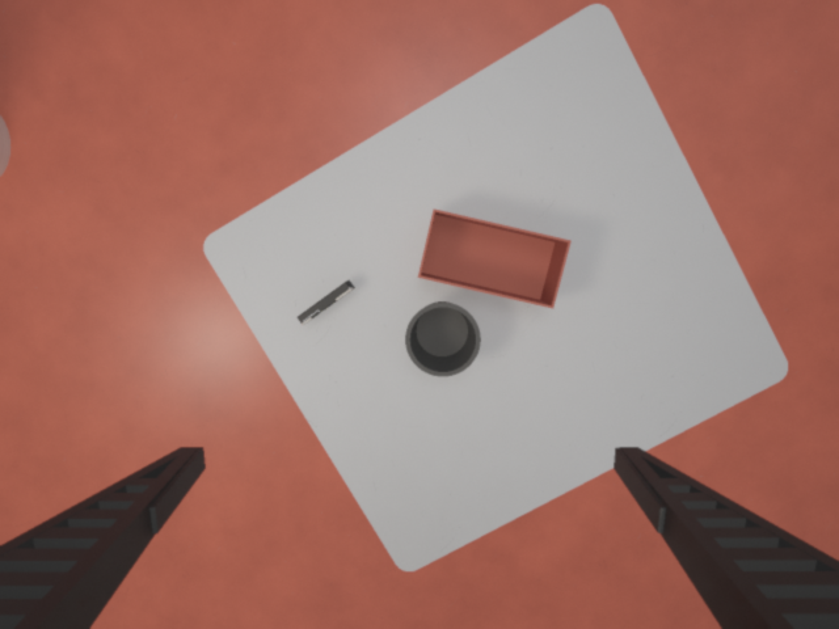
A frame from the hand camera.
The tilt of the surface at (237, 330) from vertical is 90°.
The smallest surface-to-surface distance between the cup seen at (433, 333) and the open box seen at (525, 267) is 0.6 in.
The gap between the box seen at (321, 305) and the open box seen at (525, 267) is 2.4 in.
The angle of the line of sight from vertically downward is 8°.
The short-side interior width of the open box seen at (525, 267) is 2.1 in.
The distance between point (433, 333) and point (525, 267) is 4.1 in.
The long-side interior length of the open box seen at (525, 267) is 4.4 in.
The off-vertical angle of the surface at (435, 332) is 90°.
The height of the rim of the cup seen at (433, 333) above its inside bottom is 1.8 in.
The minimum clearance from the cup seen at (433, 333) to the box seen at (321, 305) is 2.4 in.
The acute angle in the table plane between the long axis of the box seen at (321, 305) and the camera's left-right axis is 36°.
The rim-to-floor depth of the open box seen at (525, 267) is 2.0 in.
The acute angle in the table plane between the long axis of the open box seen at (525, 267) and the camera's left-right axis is 13°.
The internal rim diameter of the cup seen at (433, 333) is 2.2 in.
